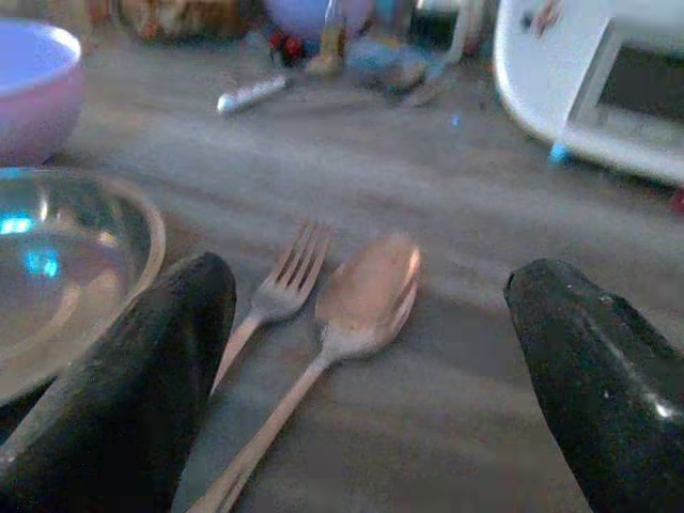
depth to the spot at column 423, row 352 - 18 cm
nearer of the spot at column 253, row 494 and the spot at column 407, row 115 - the spot at column 253, row 494
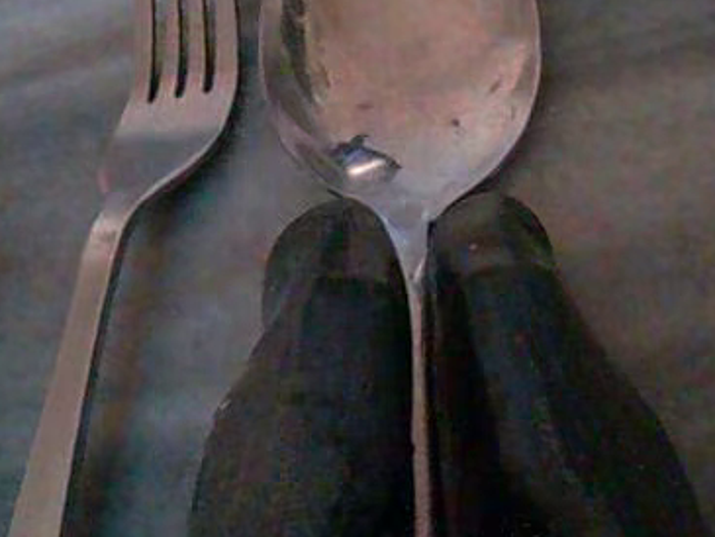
depth to the spot at column 518, row 175 - 10 cm
nearer of the spot at column 249, row 294 and the spot at column 151, row 12 - the spot at column 249, row 294
